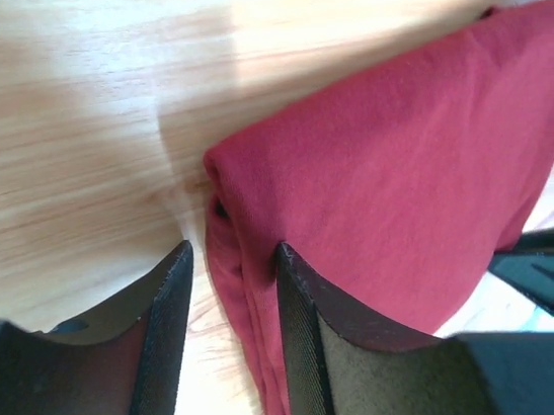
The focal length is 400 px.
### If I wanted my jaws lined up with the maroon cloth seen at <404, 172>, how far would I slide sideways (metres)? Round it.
0.08 metres right.

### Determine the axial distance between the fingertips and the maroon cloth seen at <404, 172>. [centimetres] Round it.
5 centimetres.

